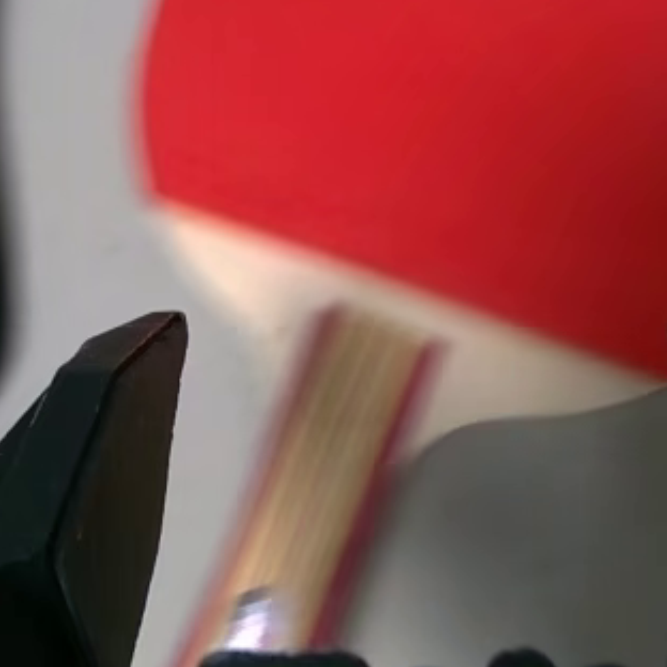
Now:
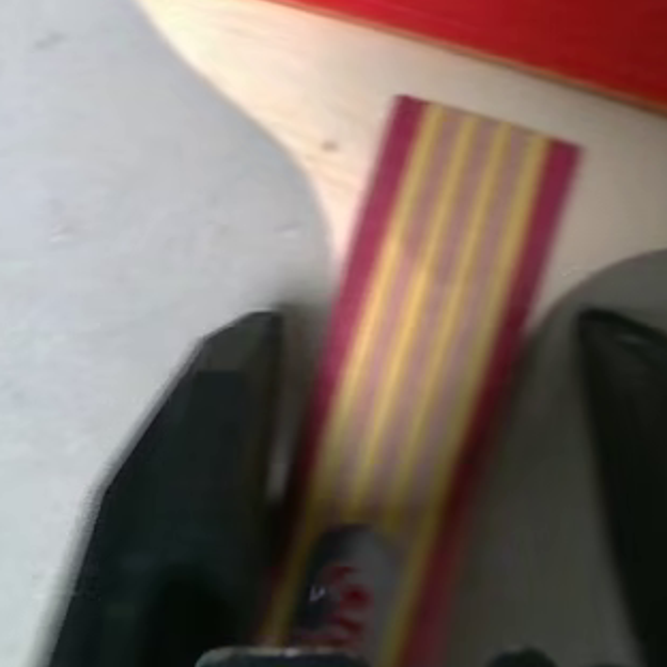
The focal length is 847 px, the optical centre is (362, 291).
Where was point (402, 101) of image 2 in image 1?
[336, 304]
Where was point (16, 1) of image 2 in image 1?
[89, 221]
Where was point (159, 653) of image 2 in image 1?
on the gripper
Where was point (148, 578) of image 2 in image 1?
on the gripper
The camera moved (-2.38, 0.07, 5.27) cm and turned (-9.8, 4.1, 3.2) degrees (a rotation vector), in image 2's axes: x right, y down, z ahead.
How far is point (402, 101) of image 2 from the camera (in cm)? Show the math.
In image 1: (336, 304)
Lens distortion: small
Without the rotation = (336, 304) rotated by (9.8, -4.1, -3.2) degrees = (271, 161)
Disparity in x = 271 − 402 = -131 px
Pixels from centre = 271 − 362 = -91 px
Depth = (focal length × move right − pixels from centre × move ahead) ÷ disparity = (847 × (-2.38) − (-91) × 5.27) ÷ (-131) = (-2015.86 − (-479.57)) ÷ (-131) = -1536.29 ÷ (-131) = 11.7 cm
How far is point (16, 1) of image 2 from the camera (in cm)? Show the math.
In image 1: (89, 221)
Lens distortion: small
Without the rotation = (89, 221) rotated by (9.8, -4.1, -3.2) degrees = (3, 86)
Disparity in y = 86 − 1 = 85 px
Pixels from centre = 86 − 291 = -205 px
Depth = (focal length × move down − pixels from centre × move ahead) ÷ disparity = (847 × 0.07 − (-205) × 5.27) ÷ 85 = (59.29 − (-1080.35)) ÷ 85 = 1139.64 ÷ 85 = 13.4 cm
